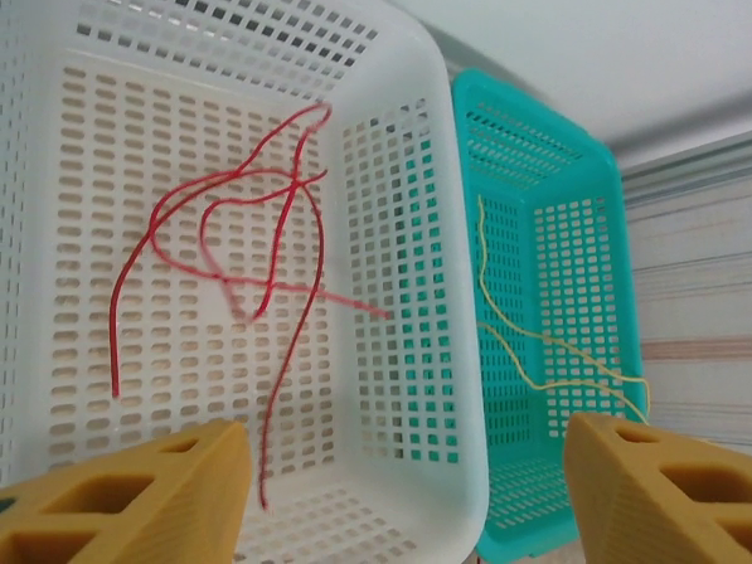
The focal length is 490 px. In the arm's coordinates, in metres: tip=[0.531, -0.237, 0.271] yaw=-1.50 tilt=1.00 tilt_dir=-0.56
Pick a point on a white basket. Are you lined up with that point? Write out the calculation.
White basket: pixel (149, 69)
Spot straight below the gripper: (101, 415)
Gap right in the image ≈ -0.009 m, after correcting for the viewing angle (in raw pixels, the point is right of the landing spot)
Gap up in the image ≈ 0.210 m
Image right, in the arm's axes = (cos(yaw), sin(yaw)) = (cos(-1.50), sin(-1.50)) = (0.071, -0.997)
Image up, in the arm's axes = (-sin(yaw), cos(yaw)) = (0.997, 0.071)
Move = gap right × image right + gap up × image up = -0.009 × (0.071, -0.997) + 0.210 × (0.997, 0.071) = (0.209, 0.024) m
Goal = tip + move = (0.531, -0.237) + (0.209, 0.024) = (0.740, -0.213) m
Distance to move = √(0.209² + 0.024²) = 0.210 m
Lined up (within 0.02 m)? 0.210 ≥ 0.02, so no
